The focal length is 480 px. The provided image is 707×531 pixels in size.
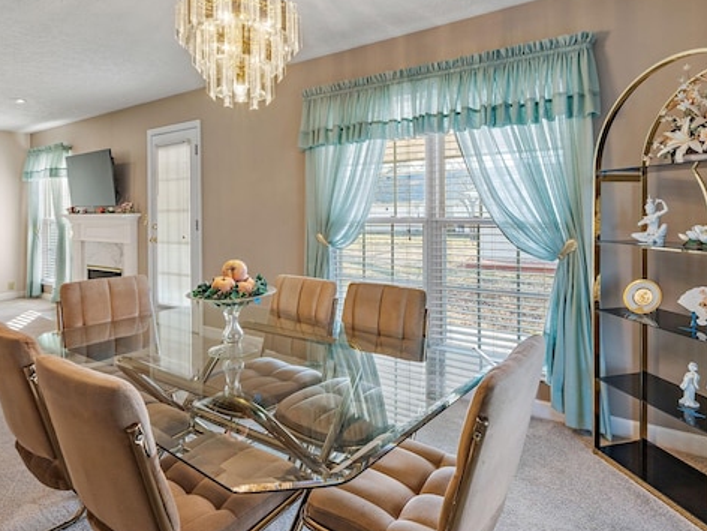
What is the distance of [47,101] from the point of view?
214 inches

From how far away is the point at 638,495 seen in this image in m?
2.16

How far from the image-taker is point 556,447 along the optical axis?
8.62 ft

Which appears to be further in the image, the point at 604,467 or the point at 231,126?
the point at 231,126

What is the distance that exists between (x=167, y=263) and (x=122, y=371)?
138 inches

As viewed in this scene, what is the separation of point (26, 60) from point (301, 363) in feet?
12.4

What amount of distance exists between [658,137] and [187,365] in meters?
2.66

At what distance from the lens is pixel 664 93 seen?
2.49 m

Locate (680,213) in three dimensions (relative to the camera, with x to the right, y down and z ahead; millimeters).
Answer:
(1750, -278, 2485)

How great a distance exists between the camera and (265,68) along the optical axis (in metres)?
2.12

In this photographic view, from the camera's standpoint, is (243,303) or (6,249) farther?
(6,249)

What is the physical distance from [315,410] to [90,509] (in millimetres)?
678

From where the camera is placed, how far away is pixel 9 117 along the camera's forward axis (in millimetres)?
6338

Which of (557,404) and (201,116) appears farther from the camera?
(201,116)

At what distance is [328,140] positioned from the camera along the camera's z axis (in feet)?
12.2

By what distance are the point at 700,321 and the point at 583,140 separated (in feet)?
3.79

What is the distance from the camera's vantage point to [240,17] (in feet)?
6.47

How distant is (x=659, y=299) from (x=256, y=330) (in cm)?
207

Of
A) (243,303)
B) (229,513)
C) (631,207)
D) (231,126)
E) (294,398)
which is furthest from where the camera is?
(231,126)

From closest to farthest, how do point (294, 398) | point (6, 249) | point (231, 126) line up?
point (294, 398)
point (231, 126)
point (6, 249)

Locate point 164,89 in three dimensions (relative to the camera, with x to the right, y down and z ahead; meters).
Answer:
(-1.90, -1.78, 4.87)

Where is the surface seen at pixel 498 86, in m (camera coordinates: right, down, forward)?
(0.90, -1.12, 2.93)

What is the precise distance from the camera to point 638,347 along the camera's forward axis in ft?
8.71
